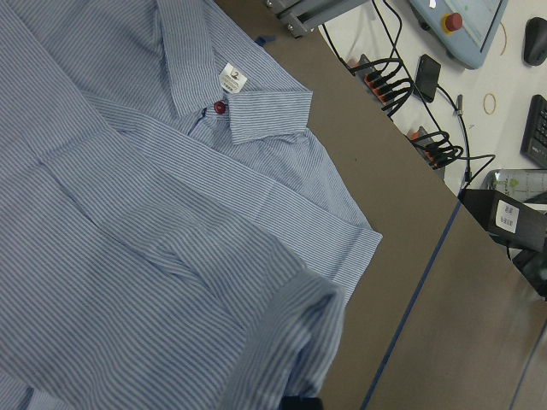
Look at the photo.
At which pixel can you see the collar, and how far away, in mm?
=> (x=257, y=107), 409 mm
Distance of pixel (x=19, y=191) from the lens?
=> It's about 301 mm away.
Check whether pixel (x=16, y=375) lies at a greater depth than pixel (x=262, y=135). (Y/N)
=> N
